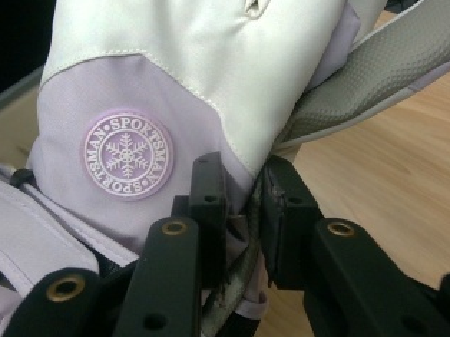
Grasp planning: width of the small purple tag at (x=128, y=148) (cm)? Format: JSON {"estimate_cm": 2.9}
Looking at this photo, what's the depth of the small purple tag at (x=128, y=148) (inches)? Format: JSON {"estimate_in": 4.1}
